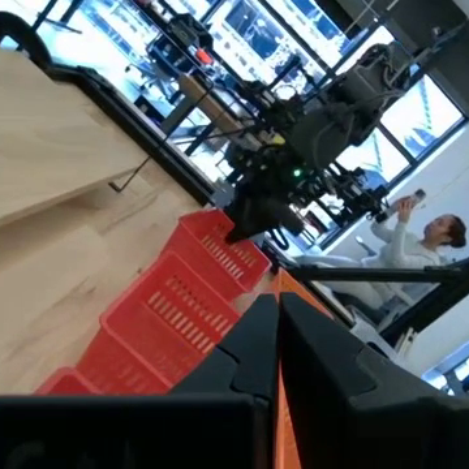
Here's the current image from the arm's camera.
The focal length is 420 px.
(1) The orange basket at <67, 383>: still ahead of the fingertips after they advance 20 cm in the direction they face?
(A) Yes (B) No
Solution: B
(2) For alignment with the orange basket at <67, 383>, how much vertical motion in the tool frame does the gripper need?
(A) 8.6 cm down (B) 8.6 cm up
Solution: A
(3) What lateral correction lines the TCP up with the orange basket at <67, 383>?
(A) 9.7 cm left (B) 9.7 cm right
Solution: A
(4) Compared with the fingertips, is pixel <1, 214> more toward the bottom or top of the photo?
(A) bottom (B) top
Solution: B
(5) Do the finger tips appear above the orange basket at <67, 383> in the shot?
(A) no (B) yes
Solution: B
